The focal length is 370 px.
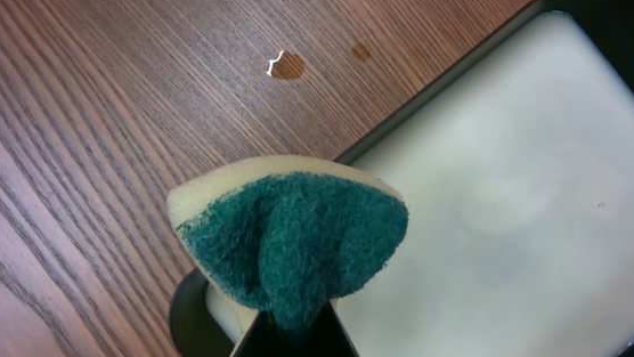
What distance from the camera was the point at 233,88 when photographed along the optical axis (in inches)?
7.96

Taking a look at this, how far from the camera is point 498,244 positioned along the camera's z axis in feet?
0.671

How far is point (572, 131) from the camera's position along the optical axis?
21.1 centimetres

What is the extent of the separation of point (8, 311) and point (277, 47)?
20.3 centimetres

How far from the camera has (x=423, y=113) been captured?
0.205 metres

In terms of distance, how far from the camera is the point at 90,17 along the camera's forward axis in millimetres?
199

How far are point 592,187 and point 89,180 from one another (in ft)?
0.902

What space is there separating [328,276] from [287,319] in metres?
0.013

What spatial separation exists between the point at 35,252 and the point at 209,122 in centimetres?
11.6

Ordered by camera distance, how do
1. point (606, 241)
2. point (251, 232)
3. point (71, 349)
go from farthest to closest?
point (606, 241) > point (71, 349) > point (251, 232)

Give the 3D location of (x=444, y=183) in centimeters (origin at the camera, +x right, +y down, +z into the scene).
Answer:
(6.9, 0.3, 20.4)

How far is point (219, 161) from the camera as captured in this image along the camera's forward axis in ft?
0.653

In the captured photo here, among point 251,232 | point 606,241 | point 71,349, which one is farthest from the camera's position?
point 606,241

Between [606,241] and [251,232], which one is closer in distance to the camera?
[251,232]

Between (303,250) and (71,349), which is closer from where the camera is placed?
(303,250)

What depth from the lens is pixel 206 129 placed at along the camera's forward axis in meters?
0.200

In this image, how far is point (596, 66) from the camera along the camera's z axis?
213 millimetres

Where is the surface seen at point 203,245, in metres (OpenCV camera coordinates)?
(-0.024, 0.014, 0.075)

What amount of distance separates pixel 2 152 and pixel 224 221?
0.191 m

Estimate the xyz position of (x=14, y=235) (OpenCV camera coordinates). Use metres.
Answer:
(-0.162, 0.031, 0.188)

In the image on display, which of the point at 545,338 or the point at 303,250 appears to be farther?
the point at 545,338

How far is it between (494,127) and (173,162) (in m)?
0.176

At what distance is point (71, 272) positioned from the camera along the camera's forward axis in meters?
0.189
